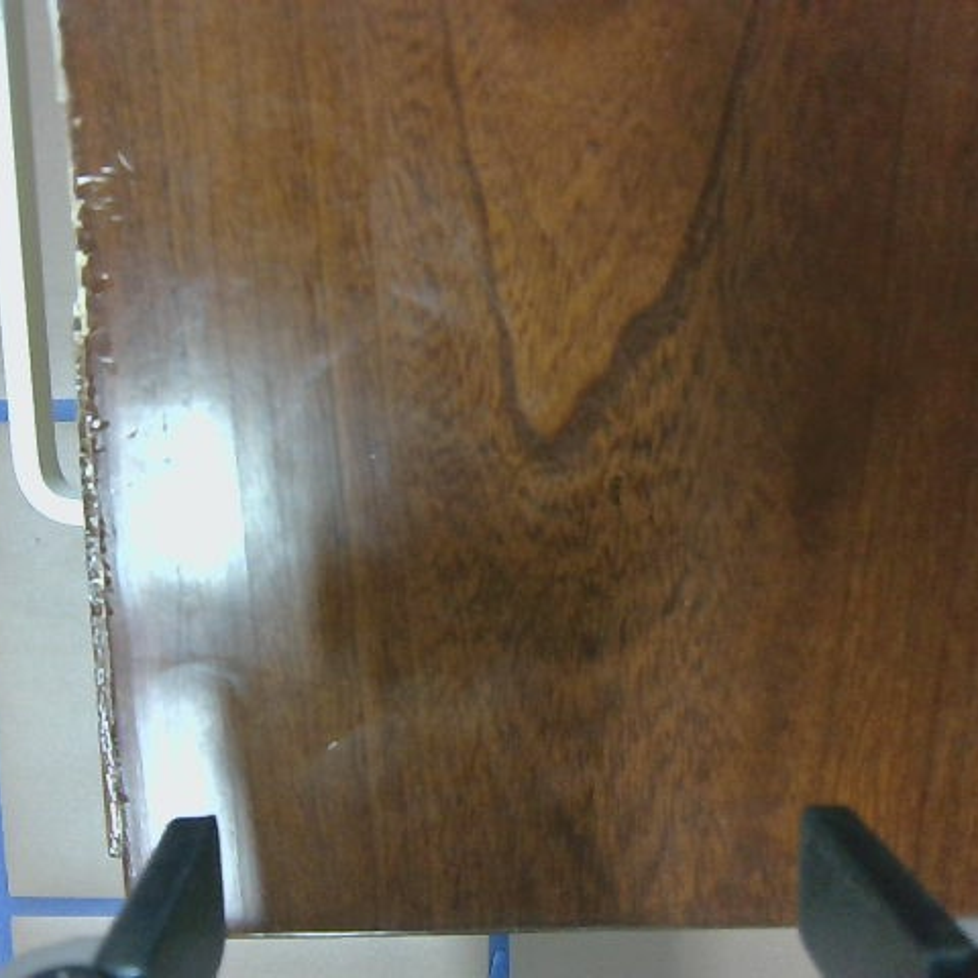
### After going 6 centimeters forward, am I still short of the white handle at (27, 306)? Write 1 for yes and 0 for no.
1

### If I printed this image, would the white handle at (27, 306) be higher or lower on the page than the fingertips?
higher

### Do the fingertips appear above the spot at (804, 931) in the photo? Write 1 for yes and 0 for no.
1

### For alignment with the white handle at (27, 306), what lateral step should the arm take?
left 0.125 meters

